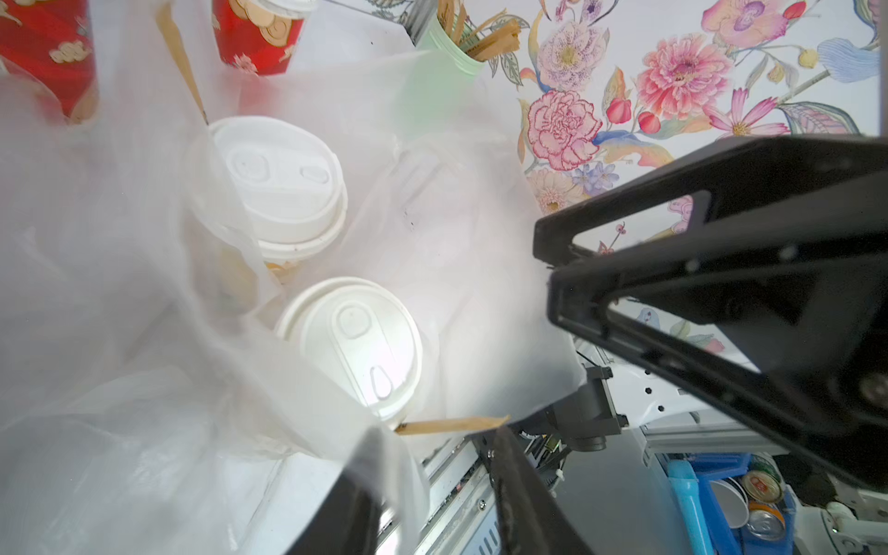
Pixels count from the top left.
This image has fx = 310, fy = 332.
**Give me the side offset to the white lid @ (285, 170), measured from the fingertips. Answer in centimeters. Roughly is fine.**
8 centimeters left

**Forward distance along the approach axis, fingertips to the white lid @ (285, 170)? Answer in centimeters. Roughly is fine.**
11 centimeters

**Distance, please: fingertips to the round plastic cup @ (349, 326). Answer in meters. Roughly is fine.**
0.08 meters

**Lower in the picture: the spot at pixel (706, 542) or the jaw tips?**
the spot at pixel (706, 542)

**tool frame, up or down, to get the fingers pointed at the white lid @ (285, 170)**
up

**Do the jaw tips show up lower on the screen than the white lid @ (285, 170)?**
yes

